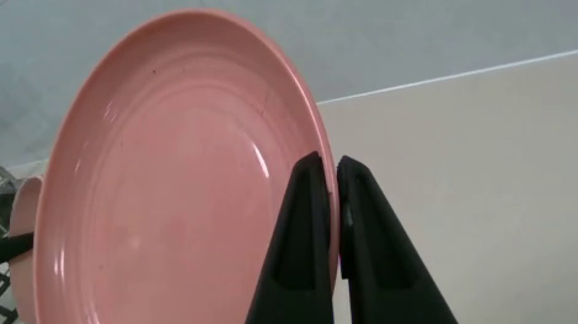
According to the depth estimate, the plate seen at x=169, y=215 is 16.9 cm from the camera.
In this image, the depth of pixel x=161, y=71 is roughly 17.6 cm.
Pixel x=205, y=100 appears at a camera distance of 16.4 cm.
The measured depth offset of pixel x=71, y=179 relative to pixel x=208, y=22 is 3.9 cm.
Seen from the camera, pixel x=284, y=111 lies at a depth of 13.7 cm.
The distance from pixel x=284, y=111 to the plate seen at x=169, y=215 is 7.1 cm.
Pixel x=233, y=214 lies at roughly 15.0 cm from the camera.
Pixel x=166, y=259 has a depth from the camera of 16.6 cm.
